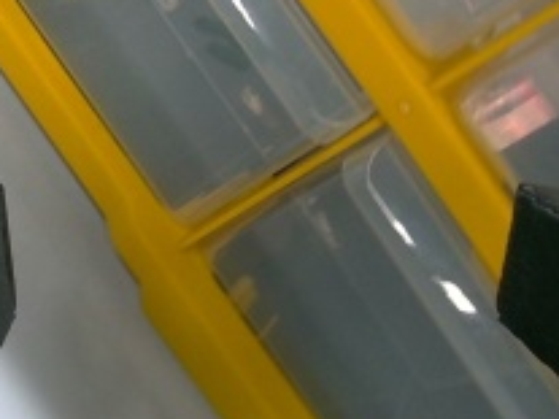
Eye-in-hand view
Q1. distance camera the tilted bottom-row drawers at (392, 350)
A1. Approx. 18.2 cm.

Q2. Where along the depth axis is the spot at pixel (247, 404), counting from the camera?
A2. Approx. 19.5 cm.

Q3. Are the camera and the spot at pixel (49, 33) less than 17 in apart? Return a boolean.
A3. True

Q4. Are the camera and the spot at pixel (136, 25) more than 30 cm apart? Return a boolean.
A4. False

